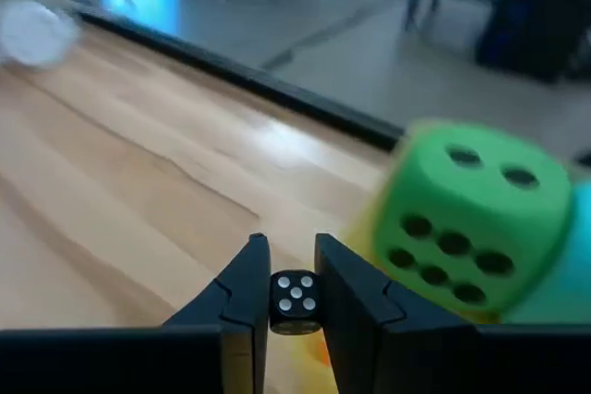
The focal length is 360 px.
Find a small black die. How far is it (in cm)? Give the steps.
Pixel: (294, 297)
Edge pixels: (294, 270), (294, 334)
Apparent size = 334 - 270 = 64 px
True size ≈ 1.6 cm
Depth = focal length · true size / apparent size = 360 · 1.6 / 64 = 9.0 cm
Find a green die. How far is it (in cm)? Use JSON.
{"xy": [472, 223], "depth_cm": 16.9}
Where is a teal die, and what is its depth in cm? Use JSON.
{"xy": [575, 294], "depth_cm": 15.5}
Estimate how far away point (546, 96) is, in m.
2.024
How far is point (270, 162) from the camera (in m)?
0.307
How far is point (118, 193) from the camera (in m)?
0.281
